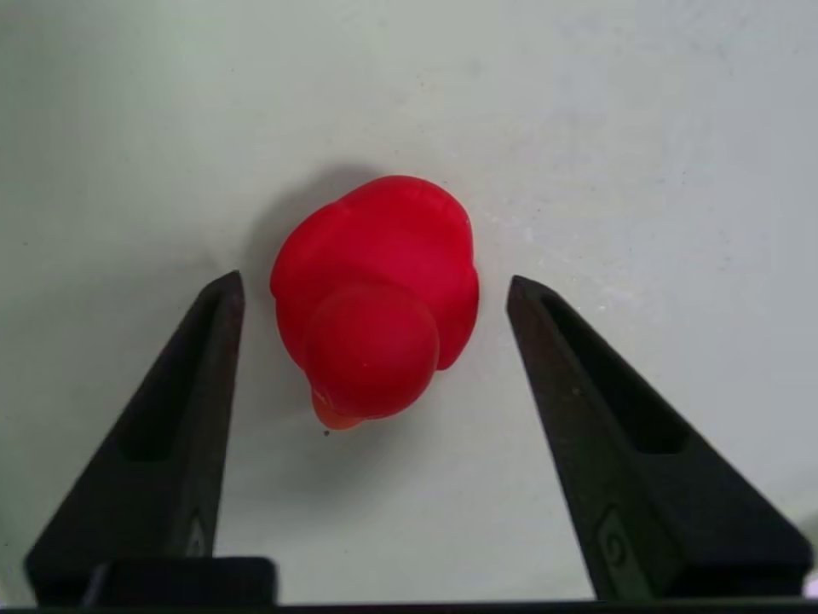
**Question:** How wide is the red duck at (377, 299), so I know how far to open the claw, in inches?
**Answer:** 1.8

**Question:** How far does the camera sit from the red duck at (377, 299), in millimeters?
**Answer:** 102

